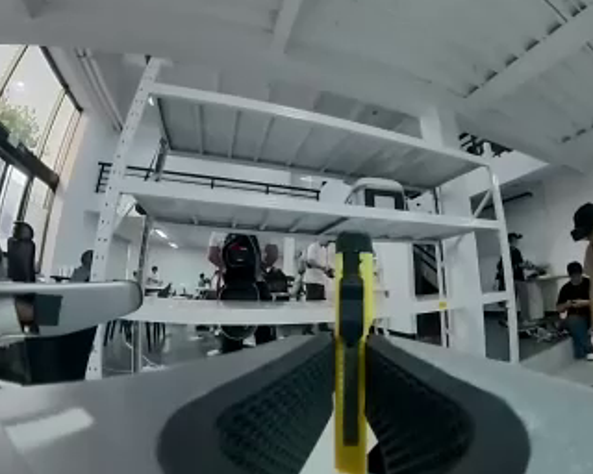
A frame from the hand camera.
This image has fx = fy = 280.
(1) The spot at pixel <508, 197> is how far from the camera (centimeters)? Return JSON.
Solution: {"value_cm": 419.2}
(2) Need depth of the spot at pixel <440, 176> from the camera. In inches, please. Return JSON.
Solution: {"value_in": 67.9}
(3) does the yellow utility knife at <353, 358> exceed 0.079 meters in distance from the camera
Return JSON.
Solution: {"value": true}
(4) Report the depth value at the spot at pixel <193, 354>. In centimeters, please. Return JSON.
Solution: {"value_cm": 338.4}
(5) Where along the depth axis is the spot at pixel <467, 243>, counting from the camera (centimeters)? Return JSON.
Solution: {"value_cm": 178.1}
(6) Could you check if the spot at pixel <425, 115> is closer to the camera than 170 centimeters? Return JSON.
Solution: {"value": false}
